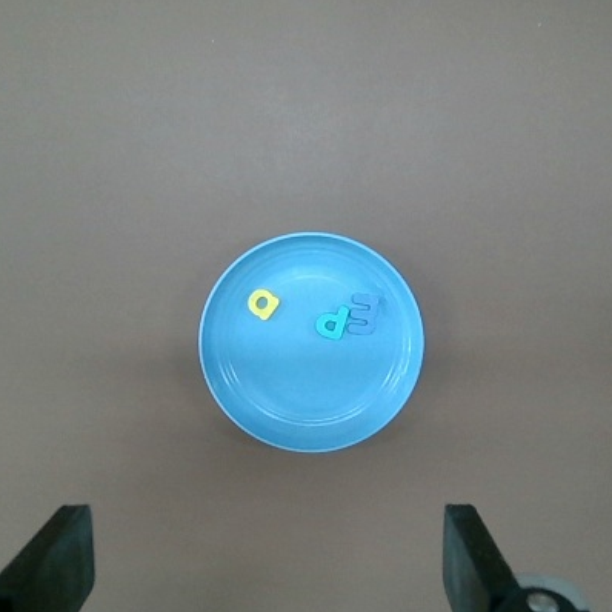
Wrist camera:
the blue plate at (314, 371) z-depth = 548 mm
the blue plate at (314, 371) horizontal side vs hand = Right
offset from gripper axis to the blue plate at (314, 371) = 16 mm to the right and 43 mm down
